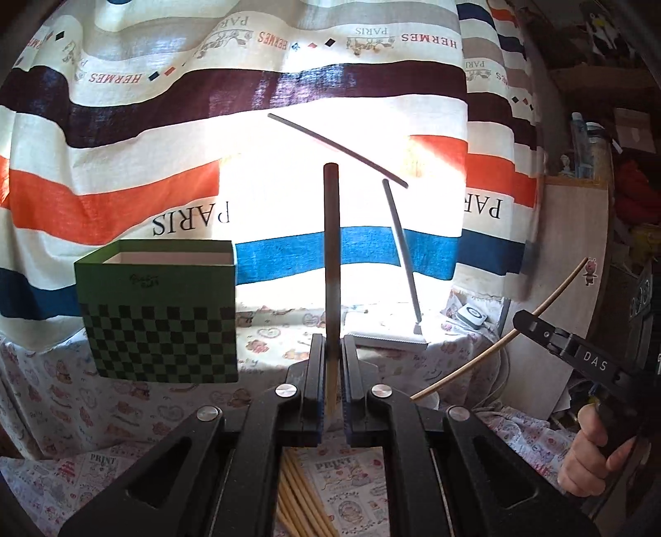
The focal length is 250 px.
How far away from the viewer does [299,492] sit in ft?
0.759

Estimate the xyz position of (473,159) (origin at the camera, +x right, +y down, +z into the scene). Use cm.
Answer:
(25.7, -20.8, 36.4)

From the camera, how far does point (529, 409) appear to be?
360 mm

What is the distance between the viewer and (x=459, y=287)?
43.6 cm

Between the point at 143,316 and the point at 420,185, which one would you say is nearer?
the point at 143,316

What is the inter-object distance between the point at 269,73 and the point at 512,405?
773 mm

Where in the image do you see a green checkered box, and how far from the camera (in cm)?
(159, 318), 19.6 cm

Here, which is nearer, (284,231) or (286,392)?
(286,392)

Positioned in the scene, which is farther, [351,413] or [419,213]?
[419,213]

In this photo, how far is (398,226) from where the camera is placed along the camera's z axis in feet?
1.114

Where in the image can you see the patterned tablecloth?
(62, 397)

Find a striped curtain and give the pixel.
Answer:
(124, 124)

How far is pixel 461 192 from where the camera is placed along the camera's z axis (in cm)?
31.2

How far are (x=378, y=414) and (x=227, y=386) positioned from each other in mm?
254

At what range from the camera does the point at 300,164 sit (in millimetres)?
349

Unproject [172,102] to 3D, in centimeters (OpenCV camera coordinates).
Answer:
(-17.1, -18.9, 18.8)

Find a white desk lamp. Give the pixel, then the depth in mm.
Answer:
(388,337), 358 mm

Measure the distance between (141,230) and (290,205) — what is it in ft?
0.735

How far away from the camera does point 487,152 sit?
0.341m

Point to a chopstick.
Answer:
(331, 256)

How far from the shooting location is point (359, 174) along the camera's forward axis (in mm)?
354

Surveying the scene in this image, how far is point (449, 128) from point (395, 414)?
0.359 meters
